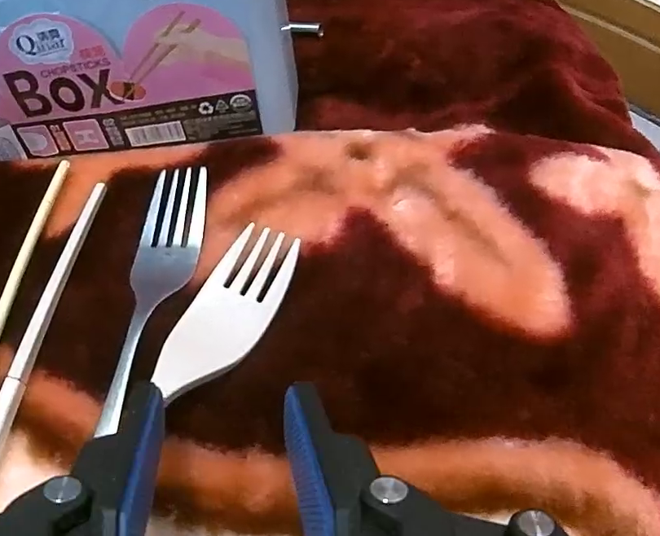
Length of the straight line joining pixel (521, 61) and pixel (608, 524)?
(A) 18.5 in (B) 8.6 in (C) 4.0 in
(B)
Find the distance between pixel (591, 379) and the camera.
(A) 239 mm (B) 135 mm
(B)
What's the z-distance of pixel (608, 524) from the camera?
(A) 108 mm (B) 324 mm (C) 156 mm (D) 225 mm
(A)
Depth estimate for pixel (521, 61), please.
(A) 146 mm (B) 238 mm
(B)
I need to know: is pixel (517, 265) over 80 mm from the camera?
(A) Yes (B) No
(A)
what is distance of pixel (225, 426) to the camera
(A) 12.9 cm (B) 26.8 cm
(A)
